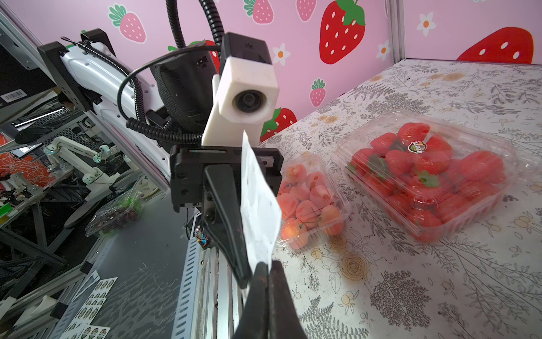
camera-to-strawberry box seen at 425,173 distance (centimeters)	26
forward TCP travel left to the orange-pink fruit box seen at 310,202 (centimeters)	20
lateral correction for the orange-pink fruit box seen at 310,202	right
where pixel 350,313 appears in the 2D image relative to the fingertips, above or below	below
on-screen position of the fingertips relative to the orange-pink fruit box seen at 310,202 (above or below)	below
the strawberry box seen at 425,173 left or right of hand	right
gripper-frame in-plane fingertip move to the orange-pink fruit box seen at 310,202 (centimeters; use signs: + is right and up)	[7, -11]
